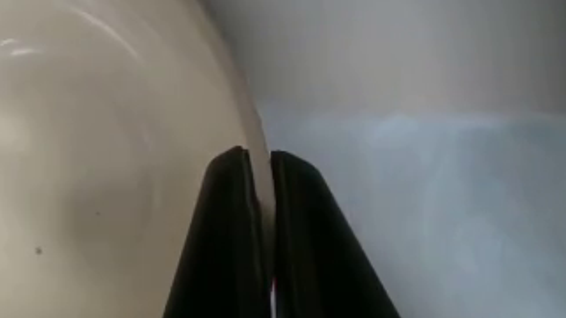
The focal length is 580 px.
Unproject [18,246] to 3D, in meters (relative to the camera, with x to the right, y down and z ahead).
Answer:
(-0.081, 0.027, 0.167)

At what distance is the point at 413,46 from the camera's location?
535 millimetres

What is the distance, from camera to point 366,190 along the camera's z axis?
656mm

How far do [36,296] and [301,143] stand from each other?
0.53 meters

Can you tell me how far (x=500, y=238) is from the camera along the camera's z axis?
627mm

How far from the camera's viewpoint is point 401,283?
637 mm

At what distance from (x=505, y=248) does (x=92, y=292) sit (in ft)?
1.79

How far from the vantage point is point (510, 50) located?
1.716ft

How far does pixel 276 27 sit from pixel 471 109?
0.628 feet

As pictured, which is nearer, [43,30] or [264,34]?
[43,30]

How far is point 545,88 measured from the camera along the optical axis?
0.52 meters

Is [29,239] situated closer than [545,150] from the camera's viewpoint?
Yes

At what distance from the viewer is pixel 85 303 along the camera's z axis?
0.531 ft

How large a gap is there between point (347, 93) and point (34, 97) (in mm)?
400

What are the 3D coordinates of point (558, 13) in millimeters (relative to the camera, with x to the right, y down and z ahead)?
(231, -123, 520)

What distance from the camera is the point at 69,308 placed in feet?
0.53

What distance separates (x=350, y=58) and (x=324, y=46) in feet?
0.09

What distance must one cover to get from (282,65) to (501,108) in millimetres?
197

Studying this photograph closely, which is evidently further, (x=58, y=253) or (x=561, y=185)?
(x=561, y=185)

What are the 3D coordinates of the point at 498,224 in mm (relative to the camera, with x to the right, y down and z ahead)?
(224, 69, 629)

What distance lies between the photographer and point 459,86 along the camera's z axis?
1.736 ft
